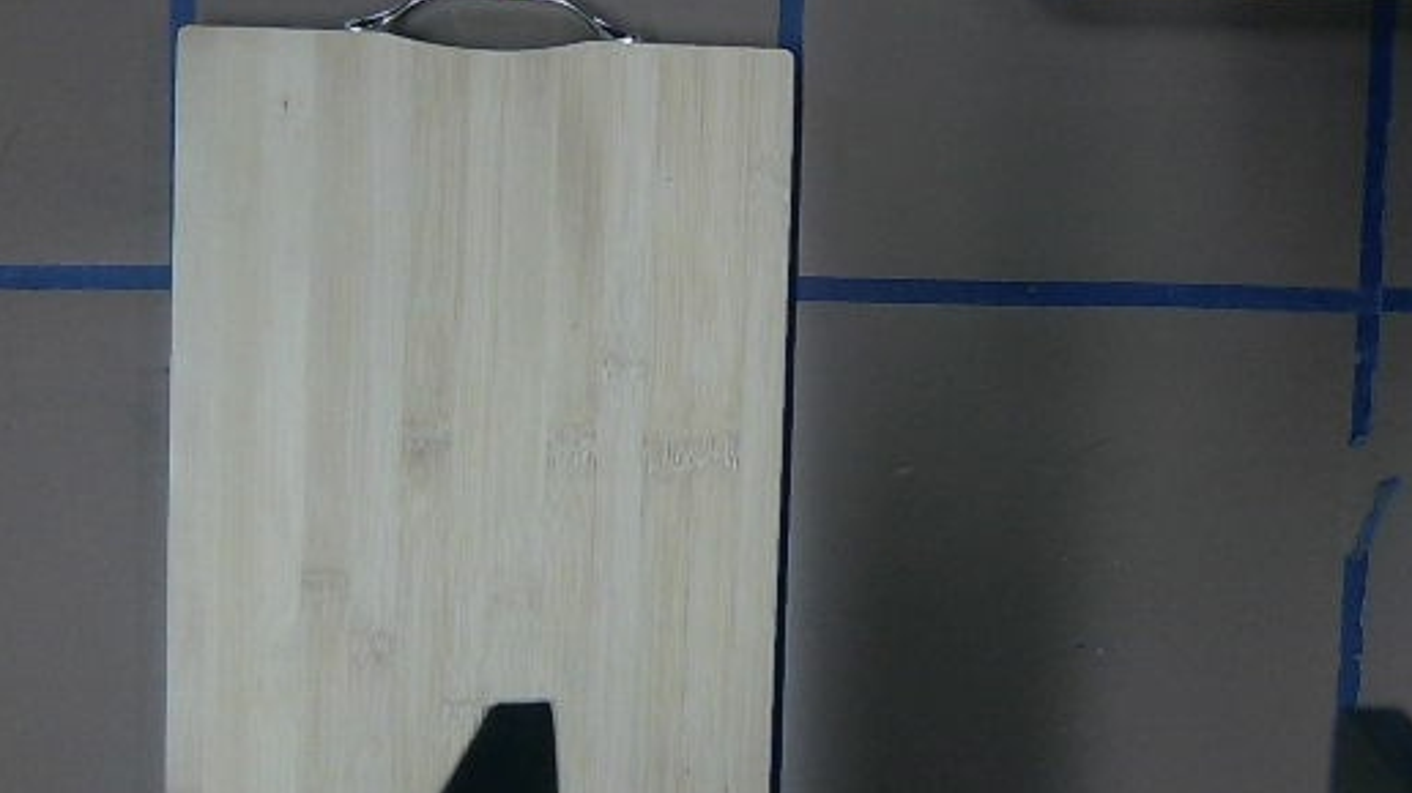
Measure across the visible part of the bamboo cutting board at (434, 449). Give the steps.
Actual size ~ 24.1 cm
Edge pixels: (173, 443), (780, 459)
Size in the image = sqrt((780 - 173)**2 + (459 - 443)**2) = 607 px
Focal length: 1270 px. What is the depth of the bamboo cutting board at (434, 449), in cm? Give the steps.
Distance = focal length * actual size / size in the image = 1270 * 24.1 / 607 = 50.4 cm
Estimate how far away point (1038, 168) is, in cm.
51.5
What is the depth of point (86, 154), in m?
0.508
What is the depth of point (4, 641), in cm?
51.7
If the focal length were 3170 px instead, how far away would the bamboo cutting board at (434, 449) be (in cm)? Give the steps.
Distance = focal length * actual size / size in the image = 3170 * 24.1 / 607 = 125.9 cm
